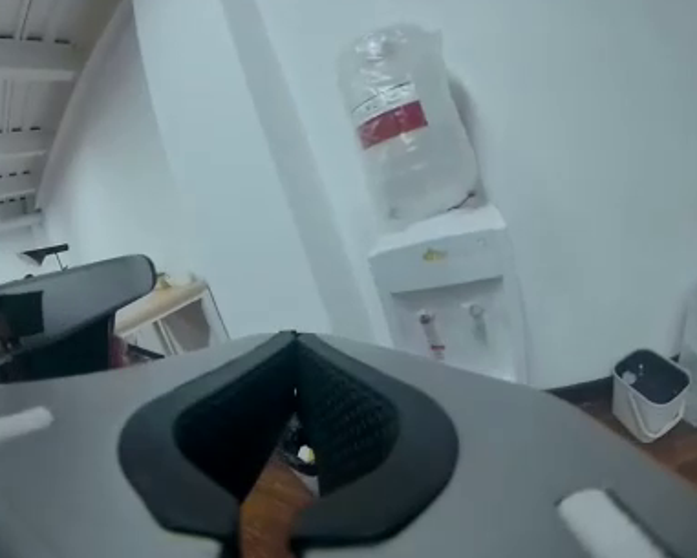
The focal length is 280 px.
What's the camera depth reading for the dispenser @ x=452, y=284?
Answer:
Close to 0.578 m.
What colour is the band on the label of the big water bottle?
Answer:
The band on the label is red.
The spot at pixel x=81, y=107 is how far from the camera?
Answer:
About 1.443 m.
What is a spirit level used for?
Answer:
A spirit level is used to check whether a surface is perfectly horizontal or vertical.
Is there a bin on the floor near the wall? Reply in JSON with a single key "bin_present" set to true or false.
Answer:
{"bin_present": true}
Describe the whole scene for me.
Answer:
The view is of a room with pale walls, where a water dispenser with a large clear bottle on top stands against the wall. A small bin sits on the wooden floor to the right, and the back of a dark chair is on the left. Dark gripper parts and a grey surface fill the lower part of the view.
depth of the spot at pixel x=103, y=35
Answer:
The depth is 0.896 m.
